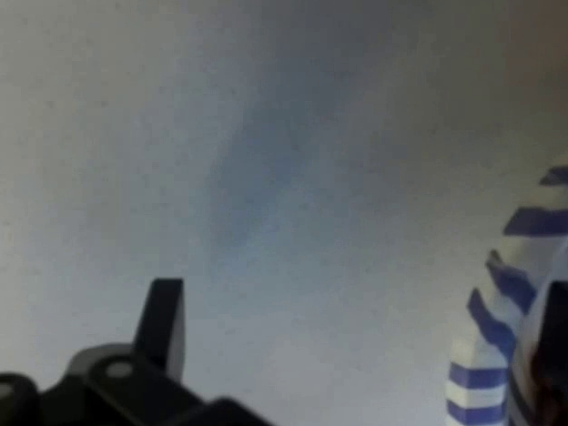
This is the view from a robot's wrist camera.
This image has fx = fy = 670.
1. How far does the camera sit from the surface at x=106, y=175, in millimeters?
Around 165 millimeters.
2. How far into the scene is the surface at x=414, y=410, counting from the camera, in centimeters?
Looks like 20.1 centimeters.
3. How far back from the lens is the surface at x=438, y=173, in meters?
It's roughly 0.175 meters from the lens.
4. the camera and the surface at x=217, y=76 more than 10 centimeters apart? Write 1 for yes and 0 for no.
1
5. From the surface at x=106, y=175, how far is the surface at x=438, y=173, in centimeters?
Looks like 8.4 centimeters.
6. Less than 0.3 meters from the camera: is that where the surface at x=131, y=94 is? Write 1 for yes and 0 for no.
1
